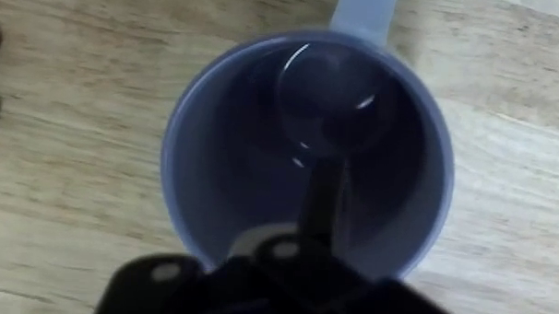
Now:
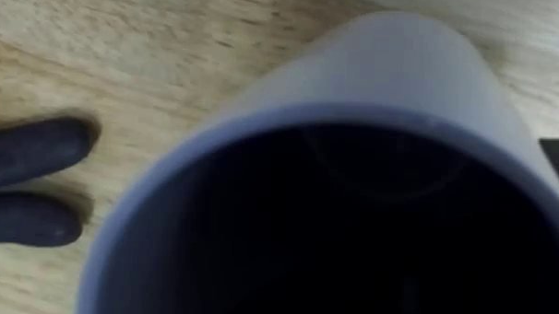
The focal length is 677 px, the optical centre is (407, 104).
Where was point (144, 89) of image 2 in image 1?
[38, 0]
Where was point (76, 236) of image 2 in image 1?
out of view
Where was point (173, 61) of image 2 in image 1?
out of view
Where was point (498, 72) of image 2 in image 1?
out of view
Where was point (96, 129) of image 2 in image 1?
out of view
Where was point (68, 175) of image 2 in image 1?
out of view
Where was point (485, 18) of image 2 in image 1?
out of view
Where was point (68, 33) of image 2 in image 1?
out of view
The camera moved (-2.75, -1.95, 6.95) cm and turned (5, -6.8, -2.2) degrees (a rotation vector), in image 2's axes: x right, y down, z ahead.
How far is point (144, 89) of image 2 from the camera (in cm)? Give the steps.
In image 1: (38, 0)
Lens distortion: small
With the camera's turn undone = (38, 0) rotated by (-5, 6.8, 2.2) degrees = (142, 52)
Shift in y = 52 - 89 = -37 px
Pixels from centre = 52 - 104 = -52 px
Depth = (focal length * move down - pixels from centre * move ahead) / shift = (677 * (-1.95) - (-52) * 6.95) / (-37) = (-1320.15 - (-361.4)) / (-37) = -958.75 / (-37) = 25.9 cm
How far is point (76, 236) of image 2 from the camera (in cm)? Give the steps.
In image 1: out of view, so can't triangulate
Depth ~ 25.7 cm
